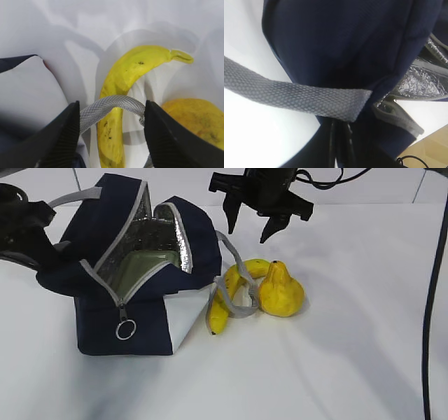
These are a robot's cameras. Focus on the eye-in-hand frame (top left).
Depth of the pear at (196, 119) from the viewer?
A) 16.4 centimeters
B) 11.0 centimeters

A) 16.4 centimeters

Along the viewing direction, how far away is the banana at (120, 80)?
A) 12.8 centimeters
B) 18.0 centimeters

B) 18.0 centimeters

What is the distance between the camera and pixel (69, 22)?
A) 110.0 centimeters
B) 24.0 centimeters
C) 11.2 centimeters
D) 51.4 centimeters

B) 24.0 centimeters

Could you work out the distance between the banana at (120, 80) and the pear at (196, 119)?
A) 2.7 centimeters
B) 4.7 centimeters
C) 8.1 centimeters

C) 8.1 centimeters

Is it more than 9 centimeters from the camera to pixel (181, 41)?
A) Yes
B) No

A) Yes

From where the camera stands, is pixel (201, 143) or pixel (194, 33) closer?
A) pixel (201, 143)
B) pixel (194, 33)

A) pixel (201, 143)

